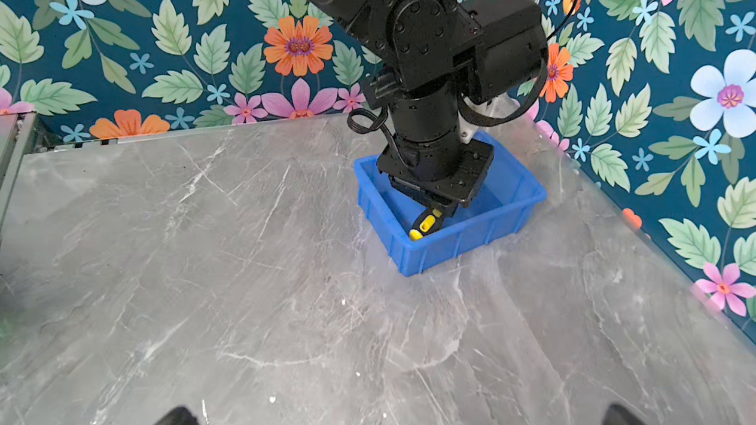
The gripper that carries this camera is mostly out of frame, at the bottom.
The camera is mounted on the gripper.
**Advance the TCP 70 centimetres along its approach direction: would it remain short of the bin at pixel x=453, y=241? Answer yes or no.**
no

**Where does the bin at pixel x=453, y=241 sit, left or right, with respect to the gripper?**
right

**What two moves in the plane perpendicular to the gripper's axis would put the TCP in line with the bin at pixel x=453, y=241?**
right: 7.1 centimetres, down: 14.7 centimetres

